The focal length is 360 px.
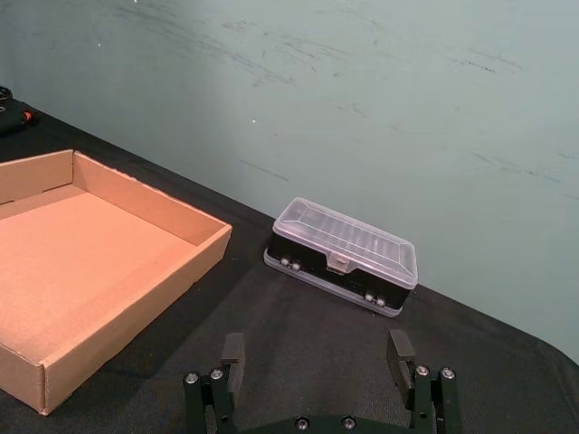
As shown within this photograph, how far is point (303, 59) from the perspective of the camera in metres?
0.65

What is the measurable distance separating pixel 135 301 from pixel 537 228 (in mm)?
657

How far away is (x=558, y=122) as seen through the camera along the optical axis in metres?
0.55

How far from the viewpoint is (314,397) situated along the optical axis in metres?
0.26

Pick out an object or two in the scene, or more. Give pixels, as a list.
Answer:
- clear-lidded black case (344,254)

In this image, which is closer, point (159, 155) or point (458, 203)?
point (458, 203)

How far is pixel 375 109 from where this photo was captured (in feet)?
2.10

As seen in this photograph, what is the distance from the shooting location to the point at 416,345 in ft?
1.13

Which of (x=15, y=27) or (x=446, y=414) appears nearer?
(x=446, y=414)

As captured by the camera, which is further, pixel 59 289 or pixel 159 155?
pixel 159 155

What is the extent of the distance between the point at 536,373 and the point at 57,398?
42.4cm

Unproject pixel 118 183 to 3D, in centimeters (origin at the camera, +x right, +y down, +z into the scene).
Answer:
(-17.9, -3.6, 37.3)

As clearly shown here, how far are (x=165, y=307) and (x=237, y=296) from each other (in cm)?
6.8

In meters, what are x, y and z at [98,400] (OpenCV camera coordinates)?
(-0.112, 0.108, 0.208)

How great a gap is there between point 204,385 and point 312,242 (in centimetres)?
23.3

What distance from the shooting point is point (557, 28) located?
1.687 ft

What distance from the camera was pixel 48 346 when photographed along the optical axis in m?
0.22

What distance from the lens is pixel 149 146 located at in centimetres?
84.1
